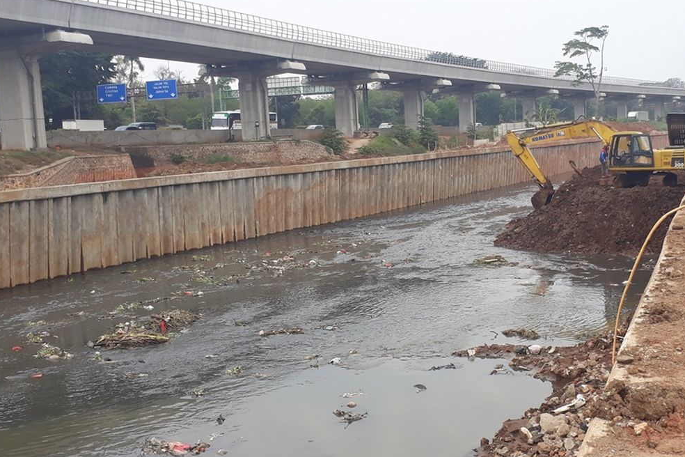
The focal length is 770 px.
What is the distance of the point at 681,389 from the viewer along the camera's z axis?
6.91 m

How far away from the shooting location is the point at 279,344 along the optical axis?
14.6 meters

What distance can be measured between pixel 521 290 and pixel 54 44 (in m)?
22.3

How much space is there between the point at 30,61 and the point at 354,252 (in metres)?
17.6

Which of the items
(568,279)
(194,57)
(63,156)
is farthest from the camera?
(194,57)

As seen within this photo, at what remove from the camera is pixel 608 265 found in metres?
21.6

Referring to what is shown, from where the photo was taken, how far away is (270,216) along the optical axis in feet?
104

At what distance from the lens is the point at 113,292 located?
20.1 metres

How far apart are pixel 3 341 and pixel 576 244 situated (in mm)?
16661

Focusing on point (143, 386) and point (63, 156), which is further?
point (63, 156)

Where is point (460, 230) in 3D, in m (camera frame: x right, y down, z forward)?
(4.66, 0.07, 30.59)

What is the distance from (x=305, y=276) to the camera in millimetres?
21538

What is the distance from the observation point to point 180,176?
1066 inches

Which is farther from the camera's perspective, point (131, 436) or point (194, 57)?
point (194, 57)

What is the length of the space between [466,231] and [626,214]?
7090 mm

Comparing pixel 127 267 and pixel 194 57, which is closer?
pixel 127 267

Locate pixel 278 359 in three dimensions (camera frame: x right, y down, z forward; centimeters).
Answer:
(-114, 230, 1368)

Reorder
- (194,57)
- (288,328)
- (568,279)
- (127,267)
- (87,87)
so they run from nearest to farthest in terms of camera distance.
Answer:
(288,328)
(568,279)
(127,267)
(194,57)
(87,87)

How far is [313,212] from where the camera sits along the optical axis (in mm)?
34092

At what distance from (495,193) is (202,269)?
29.0m

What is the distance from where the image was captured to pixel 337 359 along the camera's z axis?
44.1ft

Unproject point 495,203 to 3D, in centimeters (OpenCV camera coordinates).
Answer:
(824, -137, 4174)

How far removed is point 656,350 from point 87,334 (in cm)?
1147
